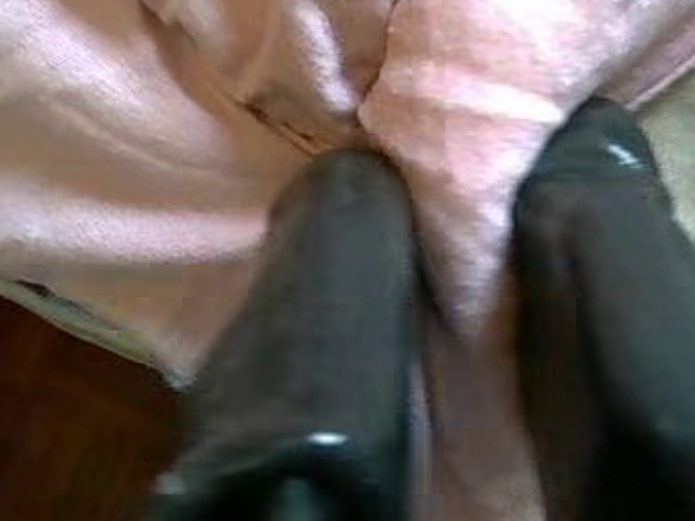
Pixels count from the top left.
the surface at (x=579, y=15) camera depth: 7.5 cm
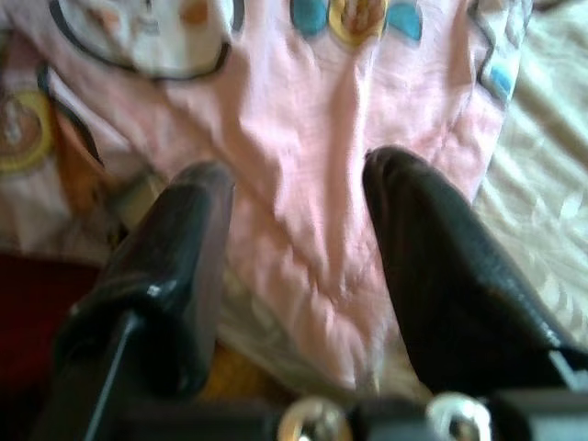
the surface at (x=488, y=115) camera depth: 33.6 cm
